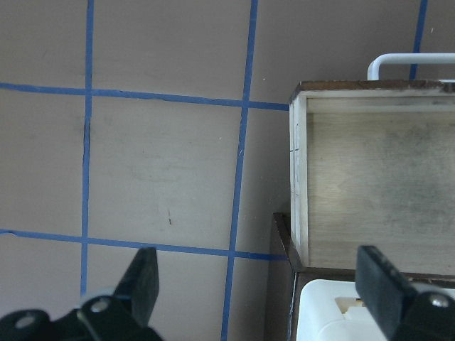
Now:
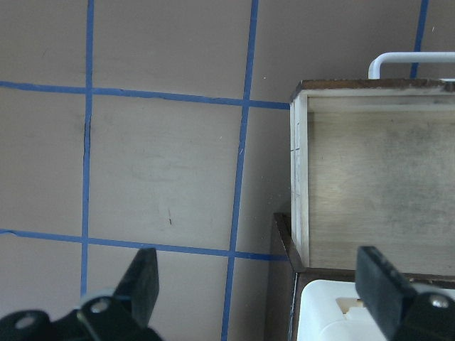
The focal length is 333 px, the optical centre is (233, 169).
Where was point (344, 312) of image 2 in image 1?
[343, 312]
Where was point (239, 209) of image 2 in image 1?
[238, 210]
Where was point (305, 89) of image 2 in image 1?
[304, 90]
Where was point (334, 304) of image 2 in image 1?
[333, 303]
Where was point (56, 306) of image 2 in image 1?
[56, 306]
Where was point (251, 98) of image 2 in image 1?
[250, 99]
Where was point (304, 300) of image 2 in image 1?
[303, 300]
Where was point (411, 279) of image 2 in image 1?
[411, 278]
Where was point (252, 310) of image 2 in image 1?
[252, 310]
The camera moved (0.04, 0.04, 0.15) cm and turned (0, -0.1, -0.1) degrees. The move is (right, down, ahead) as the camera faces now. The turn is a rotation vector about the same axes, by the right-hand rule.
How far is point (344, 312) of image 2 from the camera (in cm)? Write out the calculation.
Same point in image 1: (343, 312)
Lens distortion: small
Without the rotation = (343, 312) rotated by (0, 0.1, 0.1) degrees = (343, 312)
Parallax in x = 343 - 344 = -1 px, too small to triangulate
Depth ≈ 25.8 cm
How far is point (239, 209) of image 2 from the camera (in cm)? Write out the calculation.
Same point in image 1: (238, 210)
Lens distortion: small
Without the rotation = (238, 210) rotated by (0, 0.1, 0.1) degrees = (239, 210)
Parallax in y = 210 - 209 = 1 px, too small to triangulate
Depth ≈ 51.9 cm
